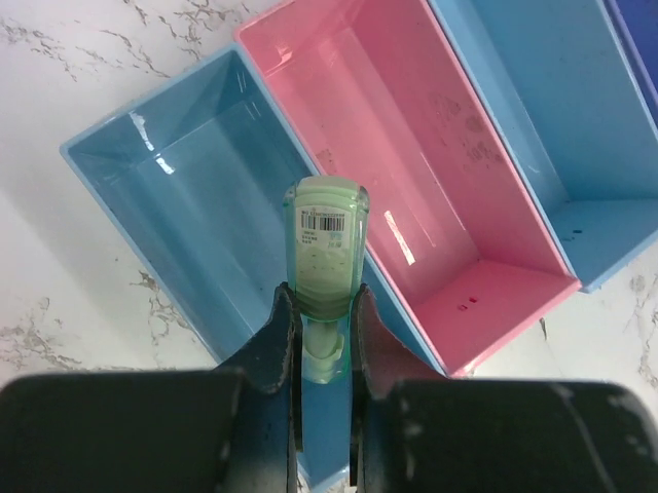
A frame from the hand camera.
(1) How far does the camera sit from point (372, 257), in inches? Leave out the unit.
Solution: 6.4
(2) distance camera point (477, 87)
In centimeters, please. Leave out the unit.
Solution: 16.6
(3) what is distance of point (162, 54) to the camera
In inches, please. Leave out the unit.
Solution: 8.2
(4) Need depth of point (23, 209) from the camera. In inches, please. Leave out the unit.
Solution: 7.9
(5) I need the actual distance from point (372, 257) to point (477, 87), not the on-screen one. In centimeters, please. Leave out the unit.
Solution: 8.3
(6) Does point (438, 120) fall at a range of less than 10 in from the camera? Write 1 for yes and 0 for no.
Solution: 1
